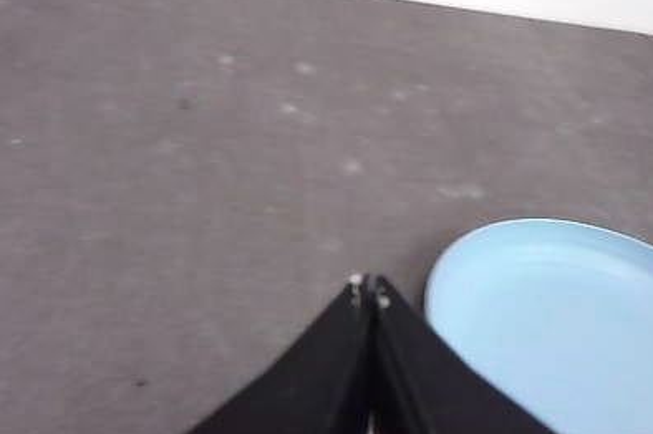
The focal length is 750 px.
Is the plate at <620, 338> located at the right of the gripper, in this picture? Yes or no? yes
In gripper-forward terms, how far away is the plate at <620, 338> from the tips? Around 238 mm forward.
Vertical misalignment, gripper frame, to the plate at <620, 338>: how much and which way? Move 171 mm down.
